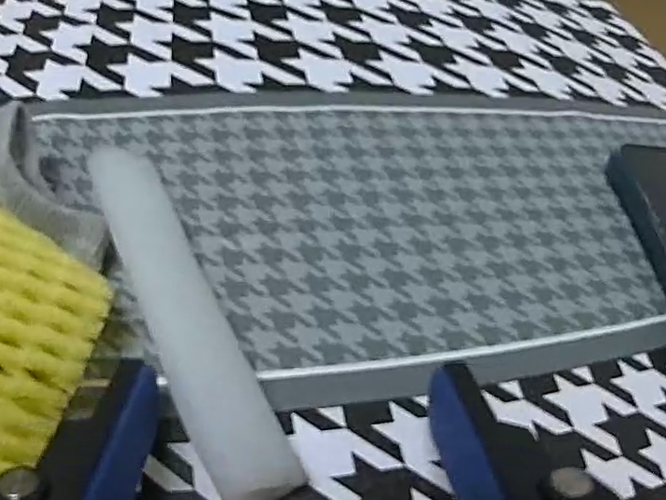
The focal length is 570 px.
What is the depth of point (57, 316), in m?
0.12
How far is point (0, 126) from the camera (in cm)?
15.1
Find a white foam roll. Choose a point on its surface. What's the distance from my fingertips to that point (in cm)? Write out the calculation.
Where the fingertips would meet: at (297, 382), depth: about 12.9 cm
White foam roll: at (187, 317), depth: about 13.2 cm
Ahead = object depth - fingertip depth = 13.2 - 12.9 = 0.3 cm
Right of the fingertips: about -2.6 cm
Down from the fingertips: about -1.5 cm
Distance = sqrt(ahead^2 + right^2 + down^2) = sqrt(0.3^2 + (-2.6)^2 + (-1.5)^2) = 3.0 cm
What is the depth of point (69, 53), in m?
0.22
